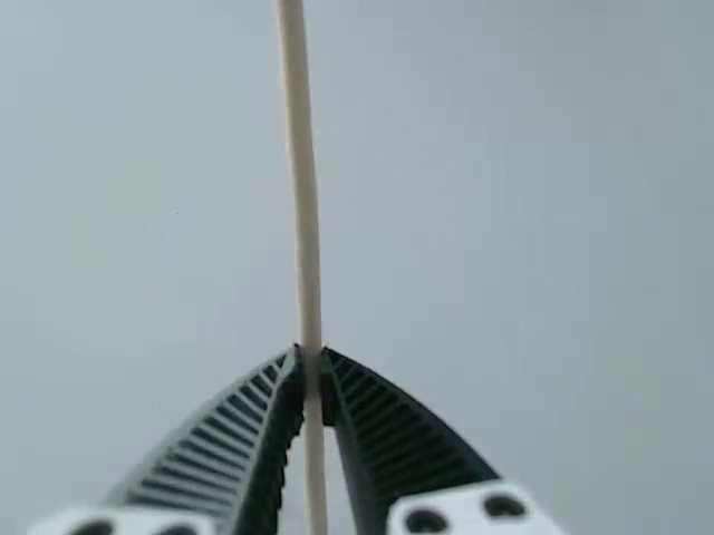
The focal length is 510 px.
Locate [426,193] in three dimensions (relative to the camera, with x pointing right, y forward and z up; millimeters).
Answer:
(68, 441, 62)

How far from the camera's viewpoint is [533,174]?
1.431 ft

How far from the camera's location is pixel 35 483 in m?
0.460

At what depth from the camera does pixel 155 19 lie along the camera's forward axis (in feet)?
1.441

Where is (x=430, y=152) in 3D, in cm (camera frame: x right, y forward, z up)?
(7.1, 44.0, 9.7)

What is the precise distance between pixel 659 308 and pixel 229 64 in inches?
16.70

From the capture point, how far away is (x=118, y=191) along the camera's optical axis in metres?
0.449

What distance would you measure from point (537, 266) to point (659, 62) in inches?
7.80

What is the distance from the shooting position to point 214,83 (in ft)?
1.438

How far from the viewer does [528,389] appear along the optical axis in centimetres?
44.4

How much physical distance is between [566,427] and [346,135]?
319 mm

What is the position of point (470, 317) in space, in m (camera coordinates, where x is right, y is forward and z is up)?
(0.107, 0.444, -0.047)

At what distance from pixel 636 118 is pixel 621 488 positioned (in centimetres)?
32.0

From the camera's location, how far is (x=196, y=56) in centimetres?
43.8

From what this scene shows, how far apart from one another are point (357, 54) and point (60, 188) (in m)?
0.287

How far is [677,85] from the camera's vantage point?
42.6cm

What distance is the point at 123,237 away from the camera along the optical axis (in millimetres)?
450

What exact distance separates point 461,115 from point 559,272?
16.0 centimetres
